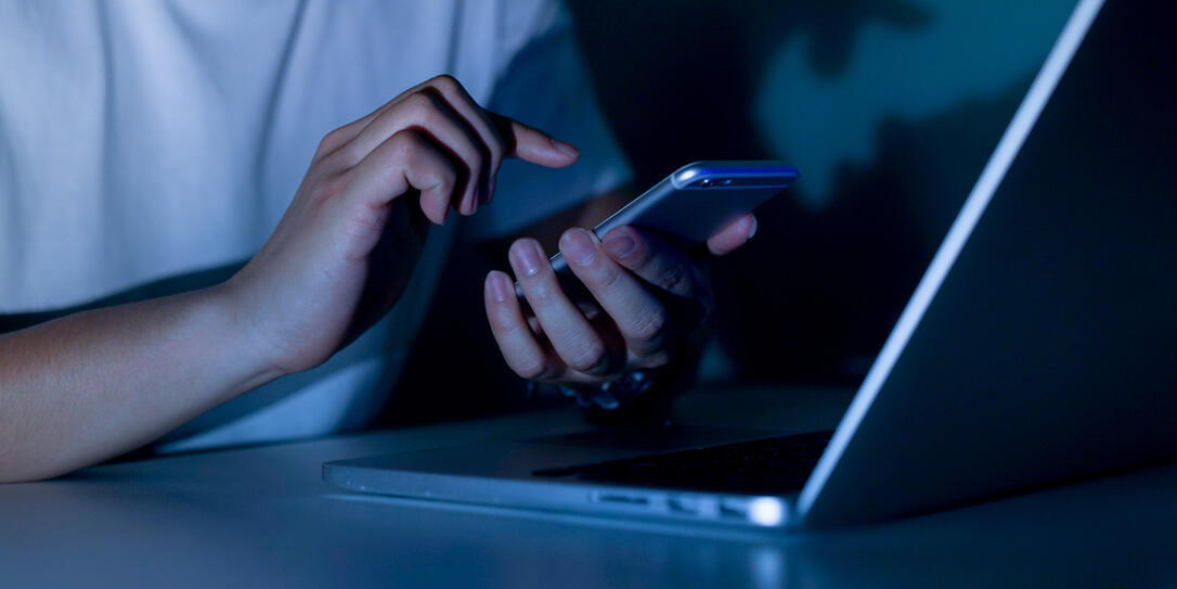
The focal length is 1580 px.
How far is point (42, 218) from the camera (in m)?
1.049
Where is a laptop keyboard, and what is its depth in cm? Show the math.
Position in the image: (714, 466)
Opposite edges: (533, 474), (820, 455)
Apparent size = sqrt((820 - 533)^2 + (474 - 455)^2) = 288 px
Real size: about 12.8 cm
Depth = focal length * real size / apparent size = 1580 * 12.8 / 288 = 70.2 cm
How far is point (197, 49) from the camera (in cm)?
111.4
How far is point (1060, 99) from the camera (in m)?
0.562
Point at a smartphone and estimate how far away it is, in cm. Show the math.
Position in the image: (699, 200)
Opposite edges: (551, 258), (796, 168)
Apparent size = sqrt((796 - 551)^2 + (258 - 168)^2) = 261 px
Real size: about 13.4 cm
Depth = focal length * real size / apparent size = 1580 * 13.4 / 261 = 81.1 cm
